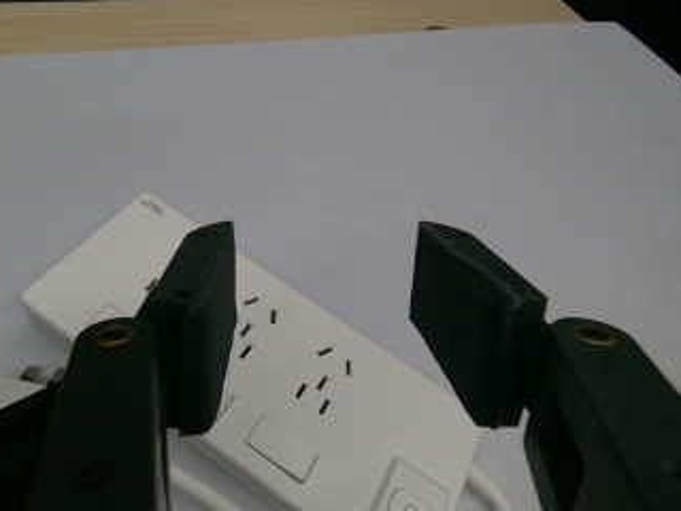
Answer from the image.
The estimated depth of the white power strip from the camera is 21 cm.
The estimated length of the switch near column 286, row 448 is 3 cm.
